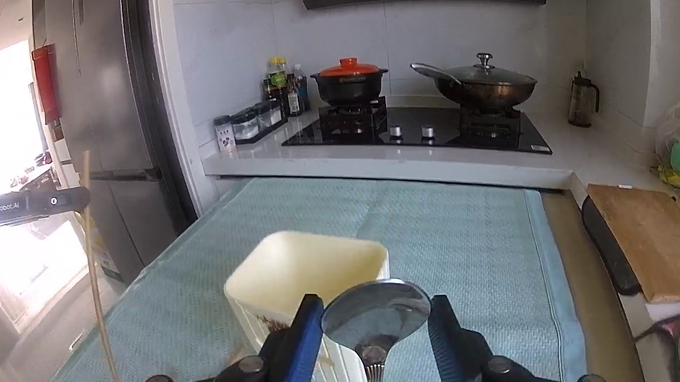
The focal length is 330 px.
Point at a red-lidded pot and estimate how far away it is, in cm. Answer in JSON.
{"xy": [350, 83], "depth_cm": 93.0}
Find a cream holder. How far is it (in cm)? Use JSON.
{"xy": [311, 268], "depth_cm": 41.1}
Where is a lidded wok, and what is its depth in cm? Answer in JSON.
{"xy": [485, 85], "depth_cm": 77.3}
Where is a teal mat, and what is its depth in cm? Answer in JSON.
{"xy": [432, 220], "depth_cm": 63.4}
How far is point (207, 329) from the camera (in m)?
0.42
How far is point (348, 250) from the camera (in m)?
0.39
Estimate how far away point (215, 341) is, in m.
0.41
